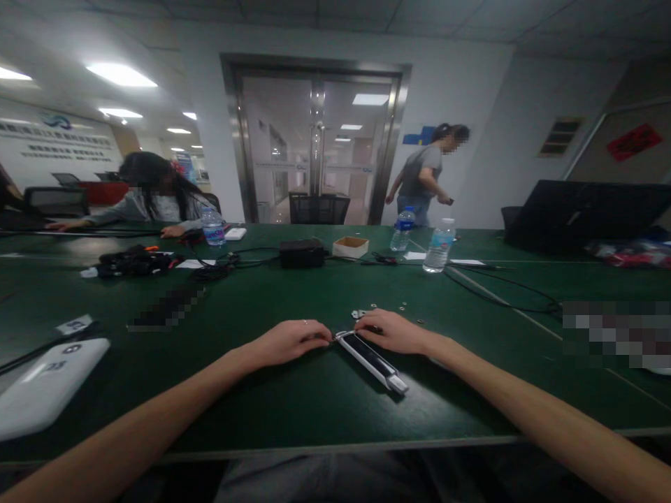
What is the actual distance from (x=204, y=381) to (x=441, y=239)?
2.229 ft

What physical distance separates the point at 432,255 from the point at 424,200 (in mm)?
1360

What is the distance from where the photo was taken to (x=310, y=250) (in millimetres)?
688

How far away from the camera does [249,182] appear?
2771 mm

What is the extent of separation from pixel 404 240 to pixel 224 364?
0.780 m

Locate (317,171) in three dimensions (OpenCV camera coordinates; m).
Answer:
(-0.221, -1.281, 2.679)

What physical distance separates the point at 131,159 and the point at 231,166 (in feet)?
5.606

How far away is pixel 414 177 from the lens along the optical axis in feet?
6.027

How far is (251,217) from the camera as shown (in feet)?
9.849

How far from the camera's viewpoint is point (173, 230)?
3.118 feet

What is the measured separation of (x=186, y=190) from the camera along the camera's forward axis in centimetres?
123.7

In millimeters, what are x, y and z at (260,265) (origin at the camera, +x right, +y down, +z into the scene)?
(-238, 57, 693)

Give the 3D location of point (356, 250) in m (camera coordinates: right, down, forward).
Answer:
(0.076, -0.004, 0.798)

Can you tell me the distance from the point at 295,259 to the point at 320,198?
2333 mm

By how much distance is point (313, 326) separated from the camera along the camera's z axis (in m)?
0.350

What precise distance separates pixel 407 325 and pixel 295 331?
0.174 meters

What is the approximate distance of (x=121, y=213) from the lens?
1240 millimetres

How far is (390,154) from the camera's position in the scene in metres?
2.714
